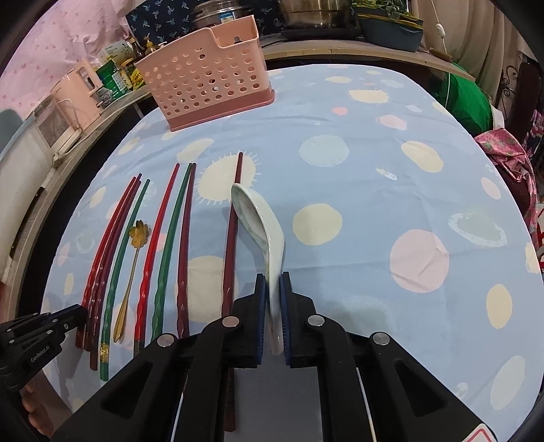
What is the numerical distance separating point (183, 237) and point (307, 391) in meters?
0.148

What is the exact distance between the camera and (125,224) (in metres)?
0.201

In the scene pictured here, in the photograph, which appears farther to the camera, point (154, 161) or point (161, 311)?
point (154, 161)

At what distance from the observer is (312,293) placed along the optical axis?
12.4 cm

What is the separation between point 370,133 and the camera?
18.9 centimetres

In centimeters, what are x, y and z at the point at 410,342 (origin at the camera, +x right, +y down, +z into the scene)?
(8.1, 6.7, 9.2)

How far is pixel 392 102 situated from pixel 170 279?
34.0 cm

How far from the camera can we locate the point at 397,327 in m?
0.099

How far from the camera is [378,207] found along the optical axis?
0.143 metres

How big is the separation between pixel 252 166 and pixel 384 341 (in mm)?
180

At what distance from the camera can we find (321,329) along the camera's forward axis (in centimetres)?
6.6

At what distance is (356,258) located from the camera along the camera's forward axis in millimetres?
128

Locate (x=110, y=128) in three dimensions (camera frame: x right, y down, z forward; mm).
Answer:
(-479, -296, 428)

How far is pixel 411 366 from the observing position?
4.4 cm

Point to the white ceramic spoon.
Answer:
(258, 221)

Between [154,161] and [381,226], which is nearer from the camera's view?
[381,226]

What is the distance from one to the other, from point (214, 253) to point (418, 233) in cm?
15.2

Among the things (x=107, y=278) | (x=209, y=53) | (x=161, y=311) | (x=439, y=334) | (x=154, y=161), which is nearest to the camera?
(x=439, y=334)
